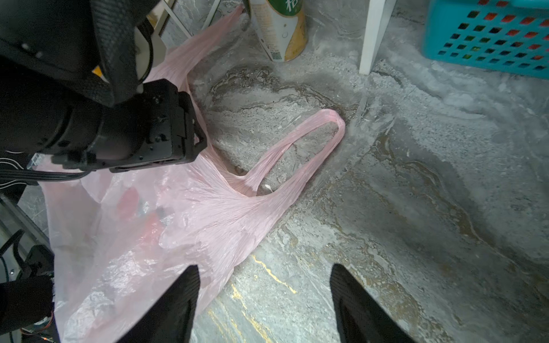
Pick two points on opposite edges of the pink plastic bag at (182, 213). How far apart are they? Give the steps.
Physical size ≈ 48.5 cm
Edge pixels: (55, 282), (345, 127)
Size in the image = √((345 - 55)² + (282 - 127)²) = 329 px
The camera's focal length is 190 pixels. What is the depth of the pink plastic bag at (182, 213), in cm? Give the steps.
Depth = focal length × physical size / size in the image = 190 × 48.5 / 329 = 28.0 cm
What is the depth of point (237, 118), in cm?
28.6
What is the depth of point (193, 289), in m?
0.086
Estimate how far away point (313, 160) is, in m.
0.227
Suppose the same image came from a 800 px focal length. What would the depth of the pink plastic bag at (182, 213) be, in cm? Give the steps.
Depth = focal length × physical size / size in the image = 800 × 48.5 / 329 = 117.9 cm
